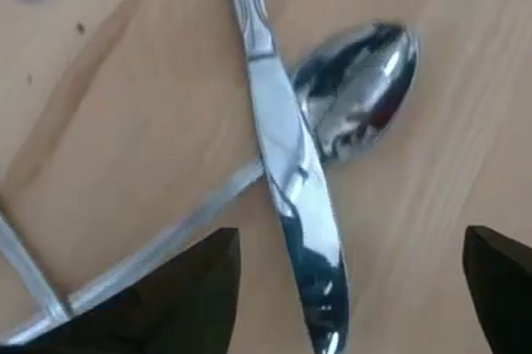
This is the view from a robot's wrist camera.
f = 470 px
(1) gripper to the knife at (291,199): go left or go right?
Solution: For the knife at (291,199), it's left.
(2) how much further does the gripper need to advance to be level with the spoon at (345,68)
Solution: 6.0 cm or so.
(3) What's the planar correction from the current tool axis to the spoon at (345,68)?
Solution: It's 0.2 cm to the right and 3.2 cm up.
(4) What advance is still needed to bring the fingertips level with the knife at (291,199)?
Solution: The knife at (291,199): 4.0 cm.
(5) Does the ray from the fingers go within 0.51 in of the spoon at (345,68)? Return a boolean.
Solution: False
